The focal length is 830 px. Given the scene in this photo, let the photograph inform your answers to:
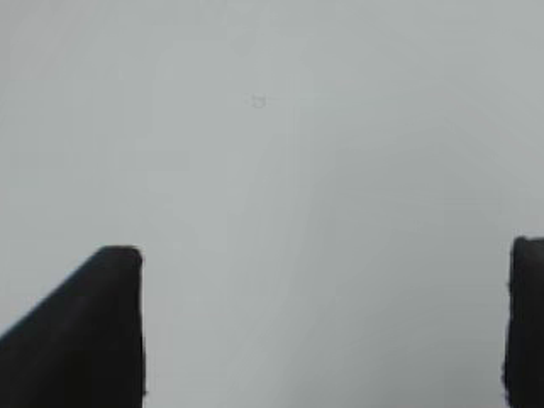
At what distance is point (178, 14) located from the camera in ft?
1.52

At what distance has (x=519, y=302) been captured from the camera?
112 millimetres

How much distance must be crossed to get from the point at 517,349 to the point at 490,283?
26.0 cm

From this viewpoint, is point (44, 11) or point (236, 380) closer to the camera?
point (236, 380)

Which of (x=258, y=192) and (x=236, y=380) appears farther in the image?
(x=258, y=192)

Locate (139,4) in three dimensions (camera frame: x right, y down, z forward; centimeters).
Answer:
(-7.4, -11.2, 46.7)

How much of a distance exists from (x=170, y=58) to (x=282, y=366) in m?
0.18

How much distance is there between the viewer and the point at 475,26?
0.45 meters

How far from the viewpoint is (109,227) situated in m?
0.39

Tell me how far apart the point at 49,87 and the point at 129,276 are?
13.68 inches

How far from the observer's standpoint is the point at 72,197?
15.74 inches

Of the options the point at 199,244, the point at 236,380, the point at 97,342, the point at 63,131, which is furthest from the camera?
the point at 63,131

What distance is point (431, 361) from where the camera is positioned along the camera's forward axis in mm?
349

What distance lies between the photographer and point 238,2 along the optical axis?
465 millimetres

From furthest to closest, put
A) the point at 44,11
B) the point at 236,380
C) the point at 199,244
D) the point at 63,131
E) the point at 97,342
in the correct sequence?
the point at 44,11 → the point at 63,131 → the point at 199,244 → the point at 236,380 → the point at 97,342

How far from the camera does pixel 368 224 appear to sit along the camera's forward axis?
0.39 meters

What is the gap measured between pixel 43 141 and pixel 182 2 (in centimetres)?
11.4

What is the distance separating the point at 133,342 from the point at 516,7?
1.300 ft

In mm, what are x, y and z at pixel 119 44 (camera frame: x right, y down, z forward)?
(-82, -86, 451)

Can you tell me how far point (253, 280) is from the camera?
372mm

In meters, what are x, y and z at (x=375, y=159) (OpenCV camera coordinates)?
(0.050, -0.021, 0.403)

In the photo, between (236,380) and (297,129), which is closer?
(236,380)

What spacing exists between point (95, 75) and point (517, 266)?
360mm
